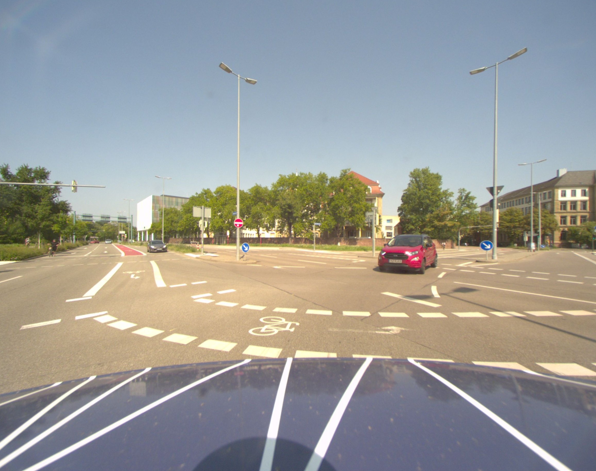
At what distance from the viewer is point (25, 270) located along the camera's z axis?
12.8m

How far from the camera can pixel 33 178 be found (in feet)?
165

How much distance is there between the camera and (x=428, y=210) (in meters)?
66.8

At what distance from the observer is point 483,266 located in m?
14.0

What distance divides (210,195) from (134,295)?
228ft

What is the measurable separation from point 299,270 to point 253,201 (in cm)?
5453

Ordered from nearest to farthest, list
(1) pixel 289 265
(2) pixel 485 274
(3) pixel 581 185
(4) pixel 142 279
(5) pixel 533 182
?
1. (4) pixel 142 279
2. (2) pixel 485 274
3. (1) pixel 289 265
4. (5) pixel 533 182
5. (3) pixel 581 185

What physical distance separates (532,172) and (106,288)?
156 feet

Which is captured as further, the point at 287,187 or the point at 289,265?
the point at 287,187

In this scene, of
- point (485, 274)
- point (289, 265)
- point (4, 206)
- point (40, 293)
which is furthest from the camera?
point (4, 206)

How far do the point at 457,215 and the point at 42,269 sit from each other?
74.8 m

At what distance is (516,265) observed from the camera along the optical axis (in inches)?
563

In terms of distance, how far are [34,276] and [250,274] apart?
1038cm

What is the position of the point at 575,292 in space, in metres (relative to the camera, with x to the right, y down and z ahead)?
(8.19, 1.68, 7.21)

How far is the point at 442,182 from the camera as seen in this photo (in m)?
65.5

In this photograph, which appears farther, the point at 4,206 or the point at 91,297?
the point at 4,206

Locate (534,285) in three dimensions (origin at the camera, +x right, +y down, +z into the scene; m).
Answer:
(8.06, 1.69, 8.30)

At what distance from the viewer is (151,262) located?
16.5 m

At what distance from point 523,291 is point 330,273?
649 cm

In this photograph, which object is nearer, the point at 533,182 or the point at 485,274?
the point at 485,274

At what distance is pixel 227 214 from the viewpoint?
219 ft

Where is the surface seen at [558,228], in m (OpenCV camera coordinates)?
(76.25, -1.91, 71.98)

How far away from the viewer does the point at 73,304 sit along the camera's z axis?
19.8 feet
